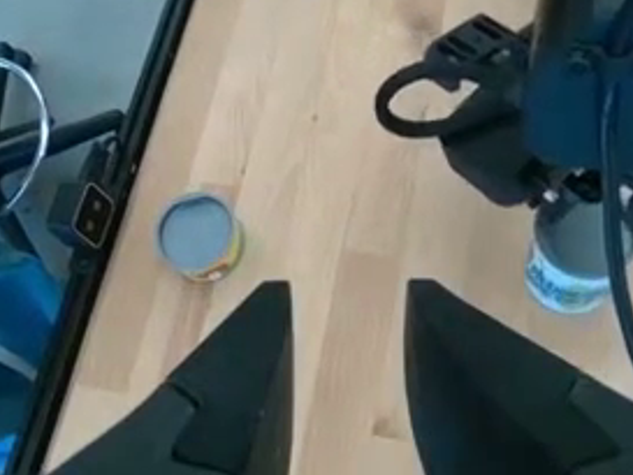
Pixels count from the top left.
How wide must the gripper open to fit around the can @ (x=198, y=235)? 0.072 m.
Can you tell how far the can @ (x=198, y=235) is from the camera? 0.580 m.
